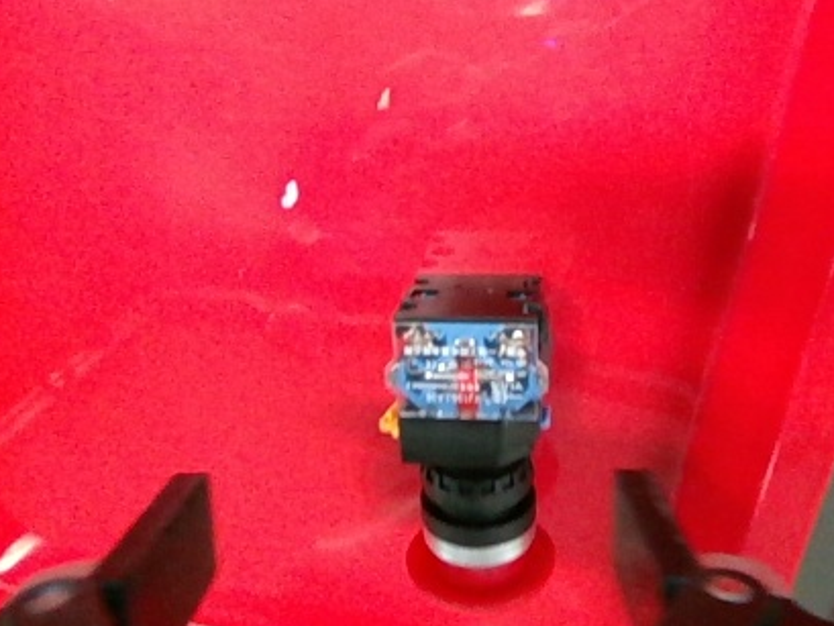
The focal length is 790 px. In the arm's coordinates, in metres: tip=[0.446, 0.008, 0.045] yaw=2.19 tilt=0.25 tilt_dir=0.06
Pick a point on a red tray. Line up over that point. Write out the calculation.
Red tray: at (211, 35)
Going straight down, the gripper lands at: (434, 467)
Gap right in the image ≈ -0.055 m
Gap up in the image ≈ 0.099 m
Image right, in the arm's axes = (cos(yaw), sin(yaw)) = (cos(2.19), sin(2.19)) = (-0.580, 0.814)
Image up, in the arm's axes = (-sin(yaw), cos(yaw)) = (-0.814, -0.580)
Move = gap right × image right + gap up × image up = -0.055 × (-0.580, 0.814) + 0.099 × (-0.814, -0.580) = (-0.049, -0.102) m
Target = tip + move = (0.446, 0.008) + (-0.049, -0.102) = (0.397, -0.094) m
Distance to move = √((-0.049)² + (-0.102)²) = 0.113 m
Lined up before moving (within 0.02 m)? 0.113 ≥ 0.02, so no
